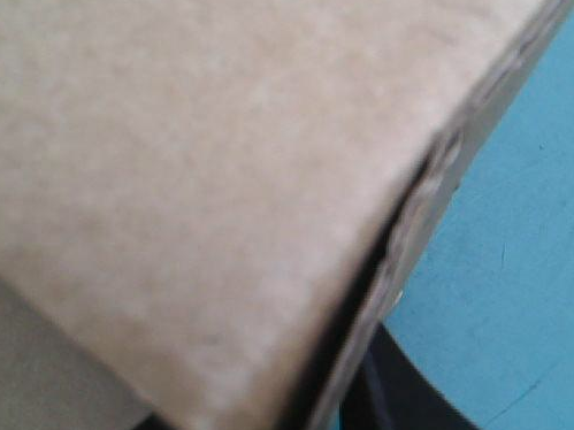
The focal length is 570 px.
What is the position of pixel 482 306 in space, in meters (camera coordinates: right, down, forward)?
(0.082, 0.038, 0.239)

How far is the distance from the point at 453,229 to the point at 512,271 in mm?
30

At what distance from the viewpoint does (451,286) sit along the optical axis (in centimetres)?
24.2

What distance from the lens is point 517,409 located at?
0.226m

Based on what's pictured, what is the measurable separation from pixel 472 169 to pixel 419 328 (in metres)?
0.077

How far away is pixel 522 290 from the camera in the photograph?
0.788 ft

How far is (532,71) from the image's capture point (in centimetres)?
27.1

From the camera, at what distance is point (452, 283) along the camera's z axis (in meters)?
0.243

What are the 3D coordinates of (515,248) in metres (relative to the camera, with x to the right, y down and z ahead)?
(0.099, 0.015, 0.246)

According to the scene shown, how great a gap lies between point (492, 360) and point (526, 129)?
0.107 metres

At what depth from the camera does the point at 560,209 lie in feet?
0.820

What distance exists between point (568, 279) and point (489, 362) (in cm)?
5.0

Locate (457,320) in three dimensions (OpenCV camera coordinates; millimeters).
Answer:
(71, 44, 238)

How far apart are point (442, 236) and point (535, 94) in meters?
0.085

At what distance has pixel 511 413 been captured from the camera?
0.226 m

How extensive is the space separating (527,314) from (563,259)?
2.9 centimetres

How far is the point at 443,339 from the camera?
23.6cm

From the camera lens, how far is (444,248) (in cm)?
24.7
